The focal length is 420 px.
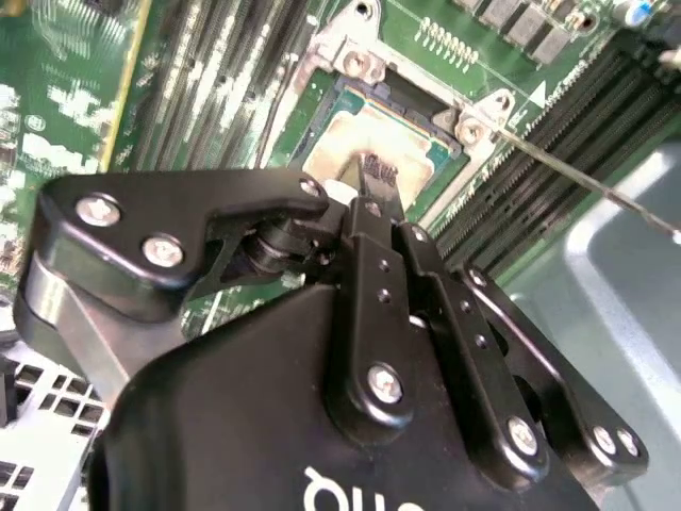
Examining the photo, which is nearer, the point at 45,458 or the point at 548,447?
the point at 548,447

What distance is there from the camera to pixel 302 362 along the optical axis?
0.073 metres

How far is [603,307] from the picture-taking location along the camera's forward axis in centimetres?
15.7

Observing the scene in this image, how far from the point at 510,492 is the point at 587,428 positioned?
3.2 centimetres

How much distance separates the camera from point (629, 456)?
8.9cm

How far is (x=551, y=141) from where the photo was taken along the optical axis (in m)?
0.155

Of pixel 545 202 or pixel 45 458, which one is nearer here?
pixel 545 202

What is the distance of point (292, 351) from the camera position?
0.073 metres

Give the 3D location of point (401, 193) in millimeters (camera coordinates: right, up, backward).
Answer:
(24, 23, -161)

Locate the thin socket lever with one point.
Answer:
(580, 179)

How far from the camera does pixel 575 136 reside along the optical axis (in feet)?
0.502

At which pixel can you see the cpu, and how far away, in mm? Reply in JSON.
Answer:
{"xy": [343, 144], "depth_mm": 149}

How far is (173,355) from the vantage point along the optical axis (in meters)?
0.063

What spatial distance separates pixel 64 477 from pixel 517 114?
27.6cm

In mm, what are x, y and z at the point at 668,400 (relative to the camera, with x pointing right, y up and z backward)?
(100, -44, -126)

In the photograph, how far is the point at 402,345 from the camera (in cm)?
7.9

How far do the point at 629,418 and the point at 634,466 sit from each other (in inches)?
2.16

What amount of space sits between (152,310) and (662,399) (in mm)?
146
